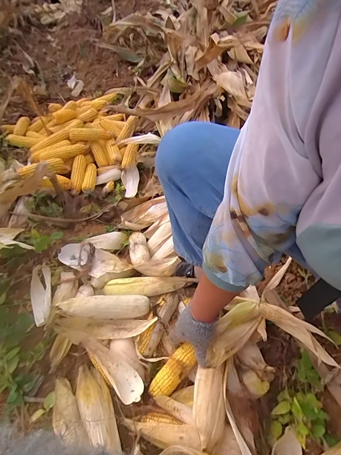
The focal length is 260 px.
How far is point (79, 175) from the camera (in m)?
1.103
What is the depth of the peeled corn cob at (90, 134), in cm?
121.5
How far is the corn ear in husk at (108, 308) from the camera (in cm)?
66.0
